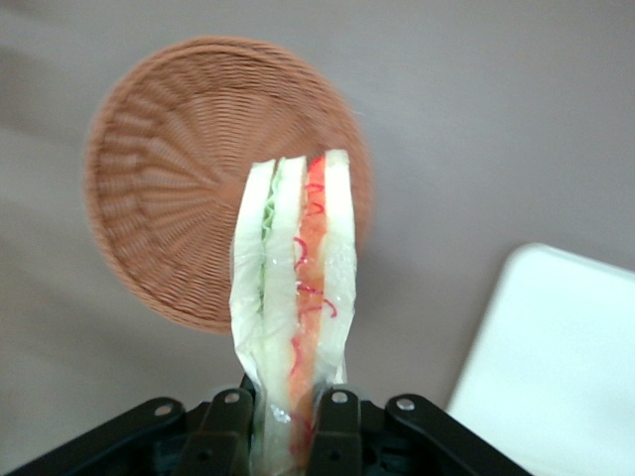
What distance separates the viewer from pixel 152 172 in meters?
0.428

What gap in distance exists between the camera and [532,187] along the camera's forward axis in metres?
0.412

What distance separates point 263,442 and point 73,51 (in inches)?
18.94

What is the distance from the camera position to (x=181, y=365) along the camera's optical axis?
47.6 centimetres

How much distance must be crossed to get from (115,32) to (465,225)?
43.7cm

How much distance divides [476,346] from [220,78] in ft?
1.337

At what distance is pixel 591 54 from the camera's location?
38.8cm

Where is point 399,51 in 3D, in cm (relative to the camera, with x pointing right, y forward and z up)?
(8.2, 39.9, 20.0)

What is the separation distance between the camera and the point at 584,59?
0.389 metres

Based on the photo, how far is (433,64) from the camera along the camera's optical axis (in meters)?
0.399

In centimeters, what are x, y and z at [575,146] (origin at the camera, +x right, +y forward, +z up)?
(26.9, 40.3, 10.2)

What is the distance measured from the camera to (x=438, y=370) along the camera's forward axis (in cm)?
45.4

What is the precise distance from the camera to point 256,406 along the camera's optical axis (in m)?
0.129

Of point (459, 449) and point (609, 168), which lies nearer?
point (459, 449)

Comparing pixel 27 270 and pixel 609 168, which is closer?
pixel 609 168

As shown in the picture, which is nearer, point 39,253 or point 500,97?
point 500,97

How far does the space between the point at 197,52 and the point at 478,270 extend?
14.47 inches

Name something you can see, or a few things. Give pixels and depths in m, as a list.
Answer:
- sandwich (296, 297): 0.147 m
- empty basket (189, 178): 0.427 m
